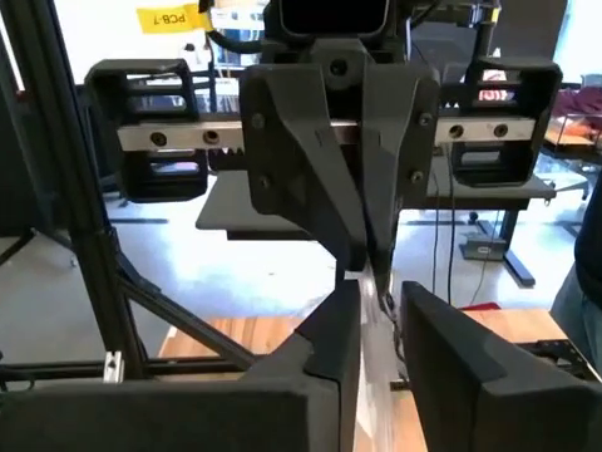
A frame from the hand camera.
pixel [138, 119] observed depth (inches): 6.4
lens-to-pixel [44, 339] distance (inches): 71.0
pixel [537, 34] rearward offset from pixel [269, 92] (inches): 101.8
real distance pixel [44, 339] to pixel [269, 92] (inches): 80.3
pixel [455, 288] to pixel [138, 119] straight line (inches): 86.7
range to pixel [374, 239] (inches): 4.0
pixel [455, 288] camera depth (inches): 84.0
